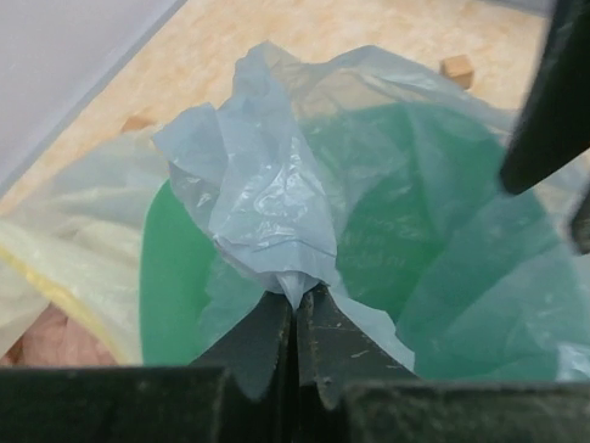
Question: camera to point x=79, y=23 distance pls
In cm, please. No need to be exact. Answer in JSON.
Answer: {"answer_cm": 68}

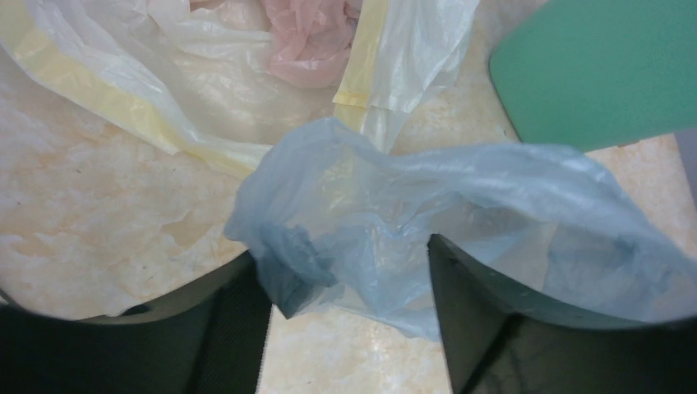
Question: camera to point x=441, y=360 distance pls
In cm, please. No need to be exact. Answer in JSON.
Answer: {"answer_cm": 39}

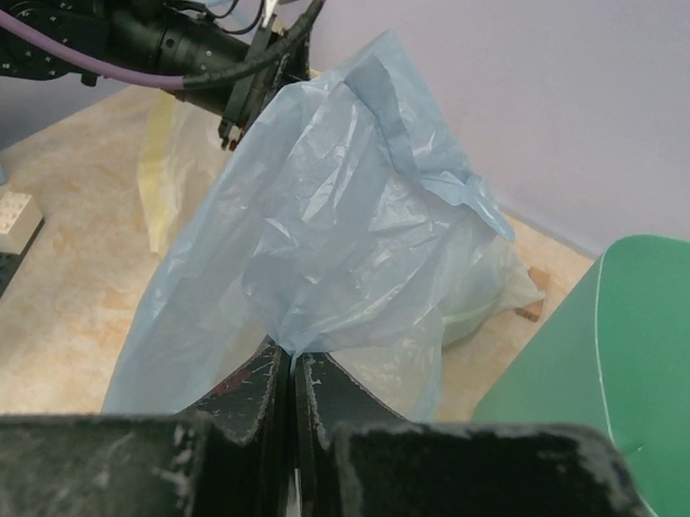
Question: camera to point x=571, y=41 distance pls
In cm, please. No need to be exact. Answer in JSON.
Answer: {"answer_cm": 57}

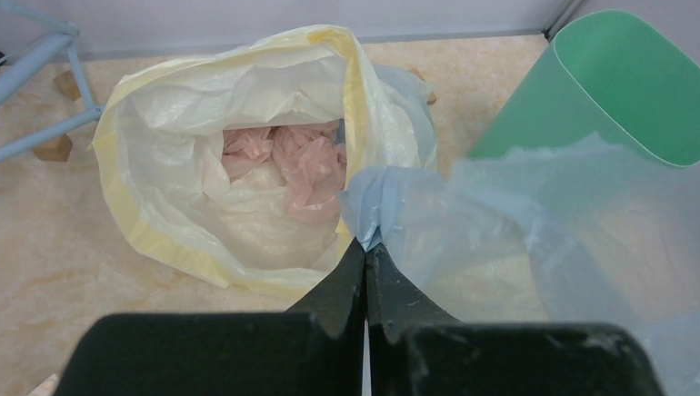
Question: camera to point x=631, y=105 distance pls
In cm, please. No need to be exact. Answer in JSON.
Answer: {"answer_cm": 54}

